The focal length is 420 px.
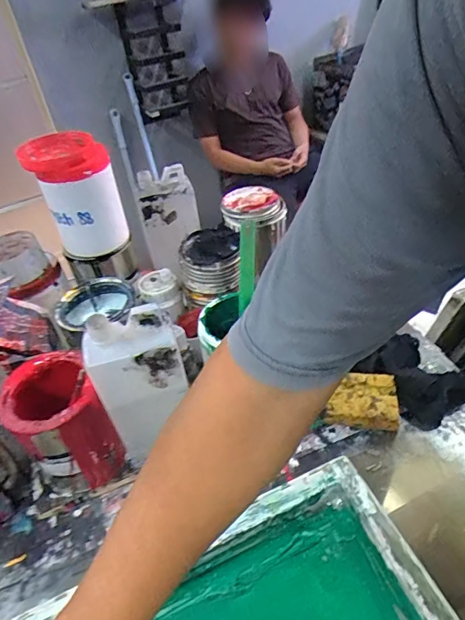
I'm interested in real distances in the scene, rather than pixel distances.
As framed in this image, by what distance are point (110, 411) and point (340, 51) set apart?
2.177 meters

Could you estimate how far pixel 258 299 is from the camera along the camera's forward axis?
0.928ft

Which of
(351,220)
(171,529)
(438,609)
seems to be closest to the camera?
(351,220)

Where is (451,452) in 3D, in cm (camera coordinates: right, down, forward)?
(27.8, 18.1, 53.6)

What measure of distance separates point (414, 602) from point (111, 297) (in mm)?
505

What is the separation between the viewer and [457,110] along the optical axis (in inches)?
7.24

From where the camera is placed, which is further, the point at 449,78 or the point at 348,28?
the point at 348,28

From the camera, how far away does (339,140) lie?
0.231m

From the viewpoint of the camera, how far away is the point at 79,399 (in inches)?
17.57

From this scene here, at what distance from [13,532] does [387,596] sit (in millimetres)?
429

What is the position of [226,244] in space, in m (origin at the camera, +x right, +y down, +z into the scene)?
(-0.009, -0.102, 0.656)

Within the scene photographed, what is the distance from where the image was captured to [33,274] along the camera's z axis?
0.622m

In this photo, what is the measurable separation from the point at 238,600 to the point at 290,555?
0.069 metres

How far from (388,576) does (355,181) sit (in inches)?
16.06

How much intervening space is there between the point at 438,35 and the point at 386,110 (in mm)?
34

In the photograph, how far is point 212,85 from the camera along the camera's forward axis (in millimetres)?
1770

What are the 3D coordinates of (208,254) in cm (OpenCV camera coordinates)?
(-3.7, -8.5, 64.1)

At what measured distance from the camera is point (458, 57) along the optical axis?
0.569 ft

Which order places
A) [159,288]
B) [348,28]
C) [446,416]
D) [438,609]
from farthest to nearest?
[348,28], [159,288], [446,416], [438,609]

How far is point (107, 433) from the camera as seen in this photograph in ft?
1.616

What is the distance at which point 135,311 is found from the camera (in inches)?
16.59

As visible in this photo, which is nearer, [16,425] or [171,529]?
[171,529]

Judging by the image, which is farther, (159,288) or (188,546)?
(159,288)
